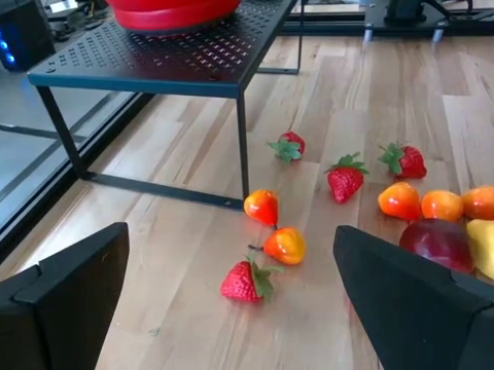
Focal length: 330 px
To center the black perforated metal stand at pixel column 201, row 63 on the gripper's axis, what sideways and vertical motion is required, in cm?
1.4 left / 5.9 up
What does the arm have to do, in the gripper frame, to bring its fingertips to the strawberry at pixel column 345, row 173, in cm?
12.5 right / 4.1 down / 21.1 forward
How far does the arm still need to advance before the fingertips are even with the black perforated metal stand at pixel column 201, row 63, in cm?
21.0
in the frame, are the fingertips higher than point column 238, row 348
yes
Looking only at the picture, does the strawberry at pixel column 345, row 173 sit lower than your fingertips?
no
